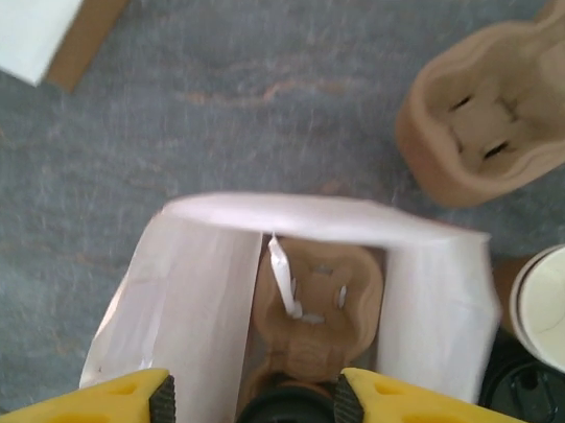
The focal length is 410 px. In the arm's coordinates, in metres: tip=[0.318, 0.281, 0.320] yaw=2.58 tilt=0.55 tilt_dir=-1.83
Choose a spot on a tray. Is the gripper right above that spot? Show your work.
Tray: at (318, 300)
Spot straight below the gripper: (312, 290)
Offset right in the picture ≈ 0.005 m
Offset up in the picture ≈ -0.010 m
Picture right, in the arm's axes = (cos(yaw), sin(yaw)) = (cos(2.58), sin(2.58)) = (-0.846, 0.533)
Picture up, in the arm's axes = (-sin(yaw), cos(yaw)) = (-0.533, -0.846)
Move = offset right × picture right + offset up × picture up = 0.005 × (-0.846, 0.533) + (-0.010) × (-0.533, -0.846) = (0.001, 0.011) m
Target = tip + move = (0.318, 0.281) + (0.001, 0.011) = (0.319, 0.292) m
Distance to move = √(0.001² + 0.011²) = 0.011 m
Lined up (within 0.02 m)? 0.011 < 0.02, so yes
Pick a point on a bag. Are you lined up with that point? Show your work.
Bag: at (192, 320)
Spot straight below the gripper: (312, 290)
Offset right in the picture ≈ -0.060 m
Offset up in the picture ≈ -0.006 m
Picture right, in the arm's axes = (cos(yaw), sin(yaw)) = (cos(2.58), sin(2.58)) = (-0.846, 0.533)
Picture up, in the arm's axes = (-sin(yaw), cos(yaw)) = (-0.533, -0.846)
Move = offset right × picture right + offset up × picture up = -0.060 × (-0.846, 0.533) + (-0.006) × (-0.533, -0.846) = (0.054, -0.027) m
Target = tip + move = (0.318, 0.281) + (0.054, -0.027) = (0.372, 0.254) m
Distance to move = √(0.054² + (-0.027)²) = 0.060 m
Lined up (within 0.02 m)? 0.060 ≥ 0.02, so no
